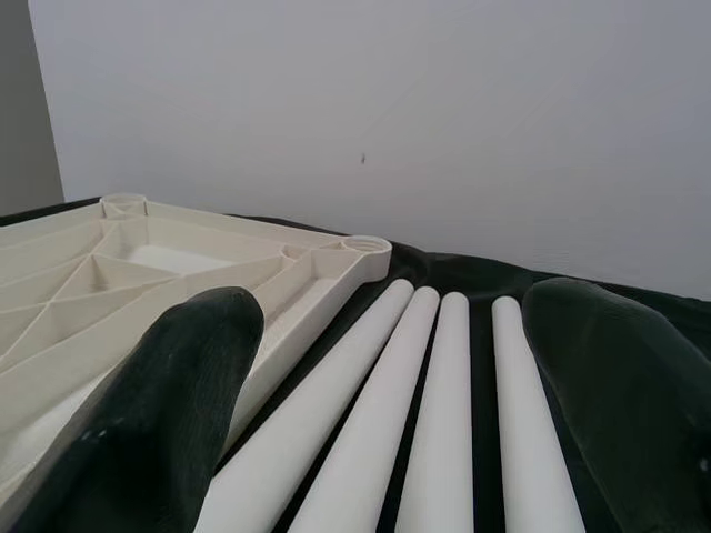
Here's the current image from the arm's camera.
[request] Next: depth of pixel [686, 84] minus depth of pixel [217, 424]. Report lengths in metres. Answer in JSON.
[reply] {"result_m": 0.368}
[request] Next: depth of pixel [39, 293] minus depth of pixel [267, 421]. Report lengths in metres. Answer in JSON.
[reply] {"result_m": 0.119}
[request] Next: depth of pixel [377, 288] minus depth of pixel [447, 392]. Report lengths in metres. Answer in JSON.
[reply] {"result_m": 0.191}
[request] Camera-to-pixel [208, 230] range (metres)? Answer in JSON.
[reply] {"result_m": 0.488}
[request] How far are pixel [267, 421] and pixel [217, 424] from each other (metres)? Answer in JSON.
[reply] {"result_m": 0.151}
